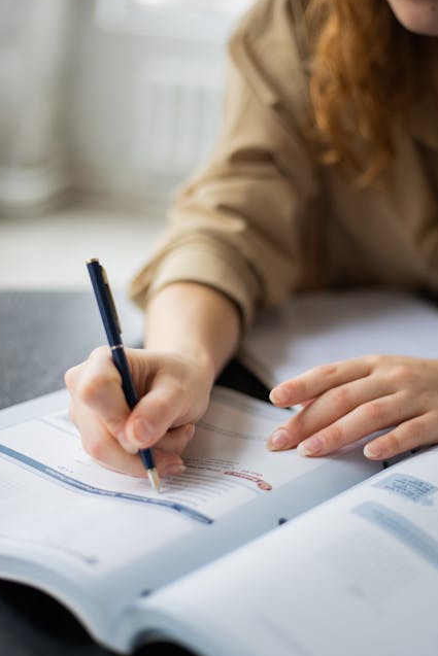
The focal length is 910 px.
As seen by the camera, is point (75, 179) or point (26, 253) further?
point (75, 179)

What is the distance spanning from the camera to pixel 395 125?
1037mm

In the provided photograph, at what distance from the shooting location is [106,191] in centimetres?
306

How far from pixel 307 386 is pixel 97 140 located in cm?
243

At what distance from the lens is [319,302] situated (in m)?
1.03

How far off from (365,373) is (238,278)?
0.23m

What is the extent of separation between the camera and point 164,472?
603mm

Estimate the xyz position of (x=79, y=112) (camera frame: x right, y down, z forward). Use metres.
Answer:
(-0.45, -0.70, 2.97)

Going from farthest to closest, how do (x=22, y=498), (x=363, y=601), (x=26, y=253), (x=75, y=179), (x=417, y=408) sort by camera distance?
1. (x=75, y=179)
2. (x=26, y=253)
3. (x=417, y=408)
4. (x=22, y=498)
5. (x=363, y=601)

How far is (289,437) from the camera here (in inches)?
26.0

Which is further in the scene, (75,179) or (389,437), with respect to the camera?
(75,179)

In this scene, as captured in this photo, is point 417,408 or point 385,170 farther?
point 385,170

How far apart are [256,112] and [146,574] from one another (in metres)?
0.66

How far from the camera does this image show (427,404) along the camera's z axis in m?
0.69

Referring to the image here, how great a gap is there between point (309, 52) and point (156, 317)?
415 mm

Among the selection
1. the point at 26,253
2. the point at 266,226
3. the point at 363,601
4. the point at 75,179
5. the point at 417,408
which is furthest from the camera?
the point at 75,179

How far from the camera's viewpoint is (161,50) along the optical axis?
9.35 feet

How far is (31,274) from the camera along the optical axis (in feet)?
8.12

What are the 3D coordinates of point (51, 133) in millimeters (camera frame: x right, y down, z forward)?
(-531, -615, 2873)

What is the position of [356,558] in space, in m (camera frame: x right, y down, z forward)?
(0.07, 0.12, 0.49)

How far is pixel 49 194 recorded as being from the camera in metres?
2.94

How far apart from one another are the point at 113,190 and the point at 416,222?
6.91 ft

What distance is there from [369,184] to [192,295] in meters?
0.31
